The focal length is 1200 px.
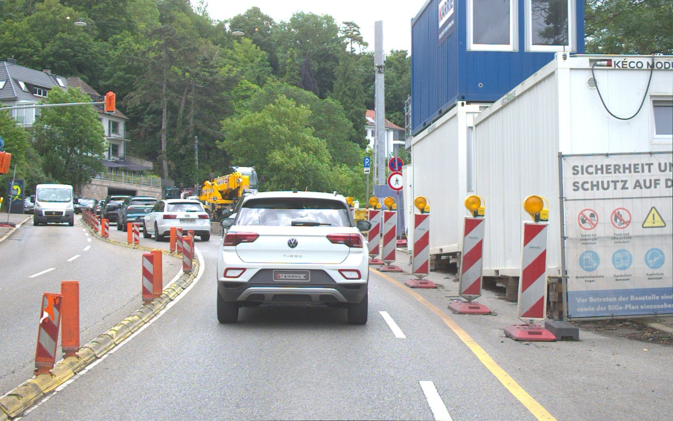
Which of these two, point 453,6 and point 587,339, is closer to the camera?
point 587,339

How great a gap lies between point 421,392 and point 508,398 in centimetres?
70

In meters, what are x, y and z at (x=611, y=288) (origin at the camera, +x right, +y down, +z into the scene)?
(2.99, 0.89, 12.99)

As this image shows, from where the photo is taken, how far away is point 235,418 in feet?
27.1

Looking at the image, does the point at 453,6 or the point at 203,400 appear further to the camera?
the point at 453,6

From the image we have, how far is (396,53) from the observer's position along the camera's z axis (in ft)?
170

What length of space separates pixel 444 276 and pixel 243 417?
15.5 m

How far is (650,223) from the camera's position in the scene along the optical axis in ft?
42.6

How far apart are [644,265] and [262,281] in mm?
4146

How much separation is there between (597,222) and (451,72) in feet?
39.4

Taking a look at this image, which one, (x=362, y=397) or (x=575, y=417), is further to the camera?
(x=362, y=397)

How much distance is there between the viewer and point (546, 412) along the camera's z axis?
8612mm

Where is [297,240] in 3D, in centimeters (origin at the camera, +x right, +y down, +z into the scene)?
(-40, 37, 1307)

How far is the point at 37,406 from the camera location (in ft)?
27.8

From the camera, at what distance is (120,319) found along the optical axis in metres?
14.8

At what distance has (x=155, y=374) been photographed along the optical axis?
401 inches

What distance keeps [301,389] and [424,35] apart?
1965cm

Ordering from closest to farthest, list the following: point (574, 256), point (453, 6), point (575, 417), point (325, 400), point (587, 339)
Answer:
point (575, 417) < point (325, 400) < point (587, 339) < point (574, 256) < point (453, 6)

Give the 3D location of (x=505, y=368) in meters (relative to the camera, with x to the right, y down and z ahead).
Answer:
(1.56, 1.46, 10.92)

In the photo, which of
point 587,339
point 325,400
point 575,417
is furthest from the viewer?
point 587,339

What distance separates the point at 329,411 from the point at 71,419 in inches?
71.4

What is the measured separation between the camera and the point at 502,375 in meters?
10.4

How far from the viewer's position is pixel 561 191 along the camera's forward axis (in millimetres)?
15509
